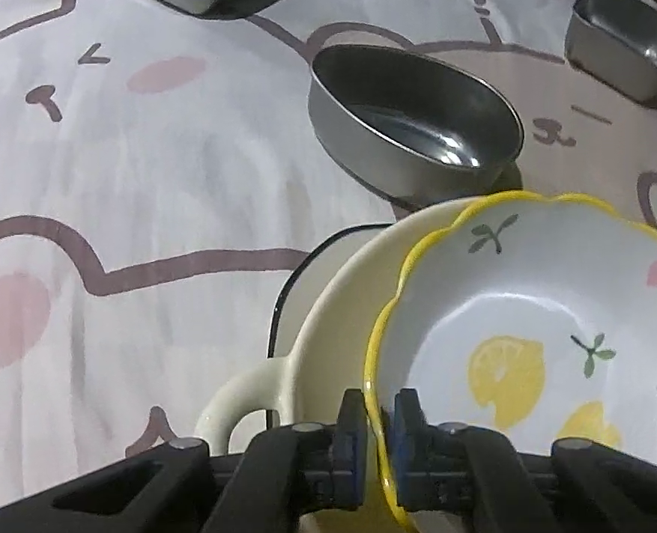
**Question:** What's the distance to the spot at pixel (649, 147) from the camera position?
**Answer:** ~38.5cm

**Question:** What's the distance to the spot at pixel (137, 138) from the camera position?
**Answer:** ~30.0cm

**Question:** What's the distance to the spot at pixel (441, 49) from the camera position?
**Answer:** ~40.3cm

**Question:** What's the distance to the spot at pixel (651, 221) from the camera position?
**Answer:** ~33.3cm

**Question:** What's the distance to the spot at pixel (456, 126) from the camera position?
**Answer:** ~32.4cm

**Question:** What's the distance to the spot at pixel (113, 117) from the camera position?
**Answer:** ~30.7cm

